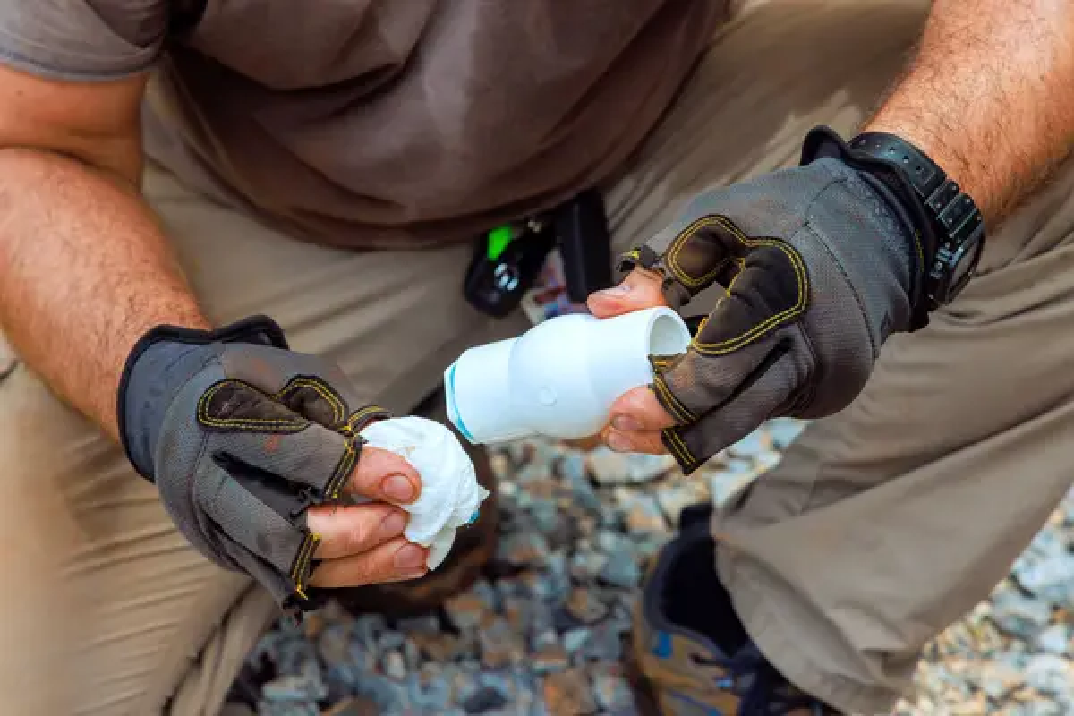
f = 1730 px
Please work out how wide the white pvc pipe is.
a) 0.049 meters b) 0.126 meters c) 0.079 meters d) 0.203 meters
Answer:
a)
Find the true width of the black and gray glove at pixel (x=783, y=298).
a) 0.051 meters b) 0.096 meters
Answer:
b)
The white pvc pipe length?
a) 0.104 meters b) 0.067 meters c) 0.043 meters
Answer:
a)
